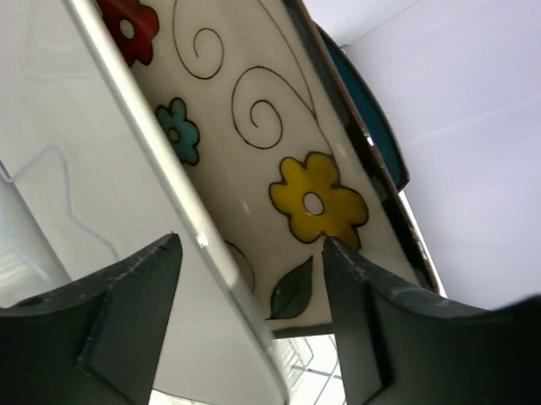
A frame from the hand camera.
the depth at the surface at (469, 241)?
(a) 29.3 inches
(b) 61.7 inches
(a) 29.3 inches

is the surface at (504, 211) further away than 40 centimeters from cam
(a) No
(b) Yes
(b) Yes

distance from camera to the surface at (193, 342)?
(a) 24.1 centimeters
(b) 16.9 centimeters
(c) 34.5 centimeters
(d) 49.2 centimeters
(b) 16.9 centimeters

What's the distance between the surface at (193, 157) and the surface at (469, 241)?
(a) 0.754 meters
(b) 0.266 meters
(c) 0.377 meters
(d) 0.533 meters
(a) 0.754 meters

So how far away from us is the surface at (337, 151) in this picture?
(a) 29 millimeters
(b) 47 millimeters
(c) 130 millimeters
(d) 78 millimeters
(c) 130 millimeters

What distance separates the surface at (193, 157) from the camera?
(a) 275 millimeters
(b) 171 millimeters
(b) 171 millimeters

